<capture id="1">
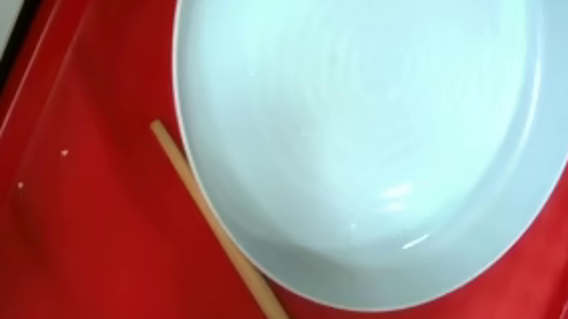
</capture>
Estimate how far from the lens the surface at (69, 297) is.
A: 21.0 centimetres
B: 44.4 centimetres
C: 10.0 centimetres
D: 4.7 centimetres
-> A: 21.0 centimetres
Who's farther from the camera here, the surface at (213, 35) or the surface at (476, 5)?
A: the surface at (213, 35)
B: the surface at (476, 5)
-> B: the surface at (476, 5)
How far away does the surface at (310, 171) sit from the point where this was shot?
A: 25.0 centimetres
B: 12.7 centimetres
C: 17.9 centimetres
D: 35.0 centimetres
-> A: 25.0 centimetres
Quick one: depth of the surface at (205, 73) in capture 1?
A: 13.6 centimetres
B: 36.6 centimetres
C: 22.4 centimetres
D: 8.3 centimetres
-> C: 22.4 centimetres
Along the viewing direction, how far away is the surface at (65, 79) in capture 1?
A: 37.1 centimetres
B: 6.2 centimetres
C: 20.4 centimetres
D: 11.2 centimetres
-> C: 20.4 centimetres
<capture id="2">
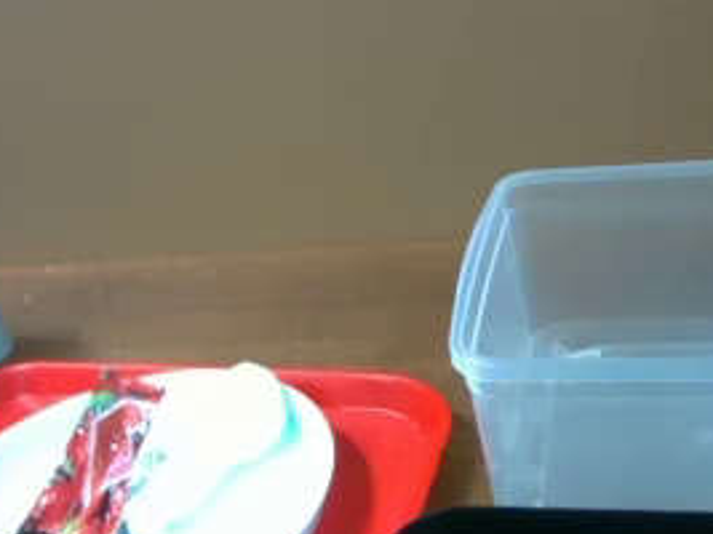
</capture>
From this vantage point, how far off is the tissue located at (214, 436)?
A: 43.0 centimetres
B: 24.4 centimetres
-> A: 43.0 centimetres
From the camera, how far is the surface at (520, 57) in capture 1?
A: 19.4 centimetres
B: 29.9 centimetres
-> B: 29.9 centimetres
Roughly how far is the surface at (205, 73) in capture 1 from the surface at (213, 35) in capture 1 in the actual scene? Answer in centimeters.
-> 1.3 centimetres
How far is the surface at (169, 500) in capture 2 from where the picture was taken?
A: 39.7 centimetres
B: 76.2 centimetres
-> A: 39.7 centimetres
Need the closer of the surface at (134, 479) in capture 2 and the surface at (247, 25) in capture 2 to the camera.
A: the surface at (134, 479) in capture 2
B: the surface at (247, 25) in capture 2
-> A: the surface at (134, 479) in capture 2
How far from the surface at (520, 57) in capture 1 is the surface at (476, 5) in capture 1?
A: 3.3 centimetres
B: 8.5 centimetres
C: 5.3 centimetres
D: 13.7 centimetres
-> A: 3.3 centimetres
